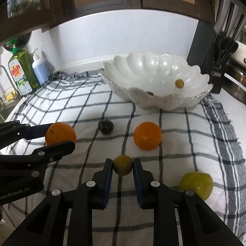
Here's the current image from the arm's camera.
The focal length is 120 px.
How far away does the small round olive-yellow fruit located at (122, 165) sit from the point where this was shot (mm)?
About 113 mm.
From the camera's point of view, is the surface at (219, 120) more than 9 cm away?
Yes.
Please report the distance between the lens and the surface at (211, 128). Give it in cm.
About 19.9 cm.
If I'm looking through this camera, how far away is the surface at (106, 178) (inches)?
About 3.3 in.
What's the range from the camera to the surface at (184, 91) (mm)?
About 276 mm.
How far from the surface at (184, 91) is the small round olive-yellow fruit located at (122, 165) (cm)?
About 26.4 cm.
